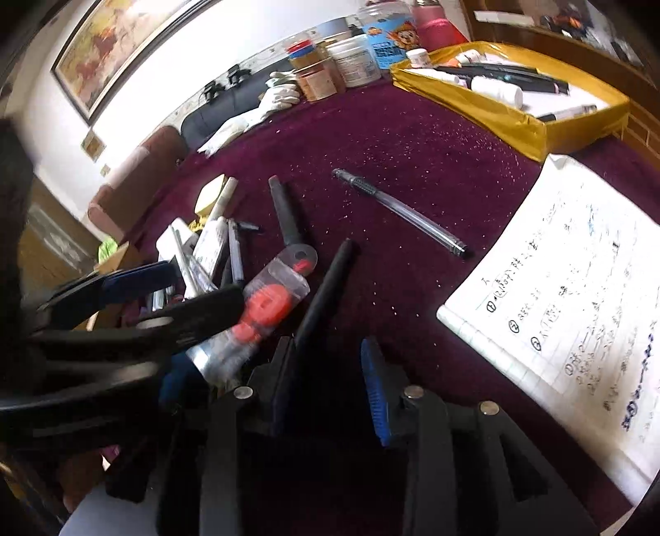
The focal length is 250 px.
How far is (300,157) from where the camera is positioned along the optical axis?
286 mm

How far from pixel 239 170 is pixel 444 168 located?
0.972 ft

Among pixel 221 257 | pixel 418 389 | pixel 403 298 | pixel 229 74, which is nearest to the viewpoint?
pixel 418 389

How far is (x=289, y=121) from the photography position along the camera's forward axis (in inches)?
15.73

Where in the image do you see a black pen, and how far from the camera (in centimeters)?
(325, 288), 15.2 centimeters

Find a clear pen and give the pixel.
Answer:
(400, 210)

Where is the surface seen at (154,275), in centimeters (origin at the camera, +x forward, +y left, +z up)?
(14.0, 11.5, 0.1)

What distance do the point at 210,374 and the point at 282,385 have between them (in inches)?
3.11

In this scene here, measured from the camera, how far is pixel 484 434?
0.055m

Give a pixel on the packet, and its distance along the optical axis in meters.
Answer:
[268,305], 0.147 meters

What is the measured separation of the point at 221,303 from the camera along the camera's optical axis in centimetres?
9.9

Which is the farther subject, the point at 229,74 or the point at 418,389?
the point at 229,74

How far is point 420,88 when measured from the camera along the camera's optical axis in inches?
10.15

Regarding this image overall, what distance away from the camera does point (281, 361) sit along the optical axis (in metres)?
0.097

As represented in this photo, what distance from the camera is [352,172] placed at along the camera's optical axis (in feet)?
0.728

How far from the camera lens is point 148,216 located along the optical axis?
0.460m

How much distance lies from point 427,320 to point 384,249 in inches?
2.21

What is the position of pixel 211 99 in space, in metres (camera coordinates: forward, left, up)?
(1.269, 0.795, 1.207)

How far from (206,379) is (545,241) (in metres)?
0.224

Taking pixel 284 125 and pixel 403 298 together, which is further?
pixel 284 125

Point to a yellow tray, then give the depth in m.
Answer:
[515, 120], 0.137 m

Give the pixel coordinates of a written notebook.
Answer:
(578, 297)
